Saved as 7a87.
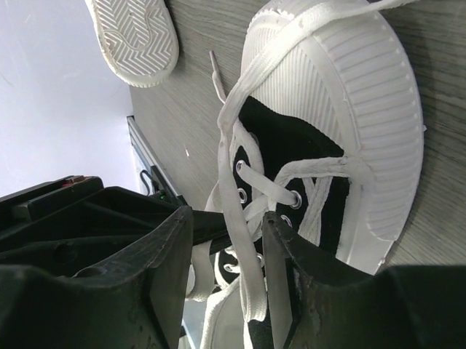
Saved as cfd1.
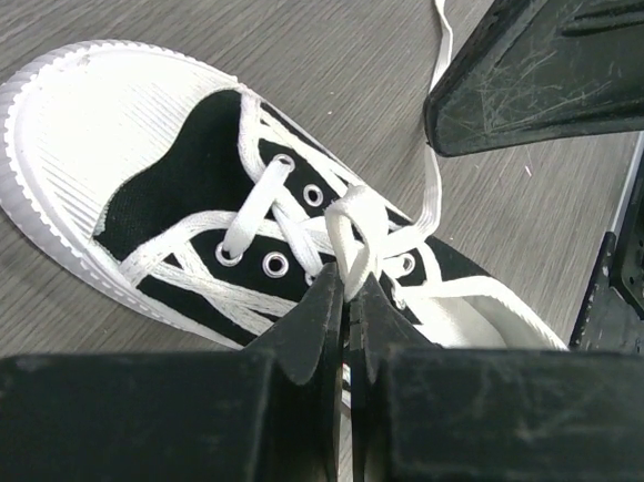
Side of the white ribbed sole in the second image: left.
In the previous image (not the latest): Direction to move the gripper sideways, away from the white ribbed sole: left.
